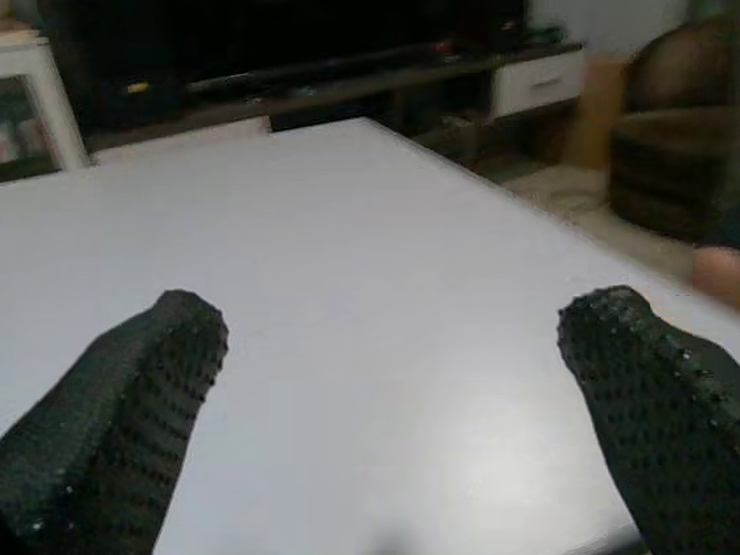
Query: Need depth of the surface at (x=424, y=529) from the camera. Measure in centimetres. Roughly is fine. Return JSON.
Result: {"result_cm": 19}
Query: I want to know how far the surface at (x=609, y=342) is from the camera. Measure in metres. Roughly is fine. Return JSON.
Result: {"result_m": 0.09}
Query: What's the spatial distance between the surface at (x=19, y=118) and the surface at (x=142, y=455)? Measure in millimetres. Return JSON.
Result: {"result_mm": 1488}
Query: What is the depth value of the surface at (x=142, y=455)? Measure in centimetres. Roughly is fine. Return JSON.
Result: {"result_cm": 7}
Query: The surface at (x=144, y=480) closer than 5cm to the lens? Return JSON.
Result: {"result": false}
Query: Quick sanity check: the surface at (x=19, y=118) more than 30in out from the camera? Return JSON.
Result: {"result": true}
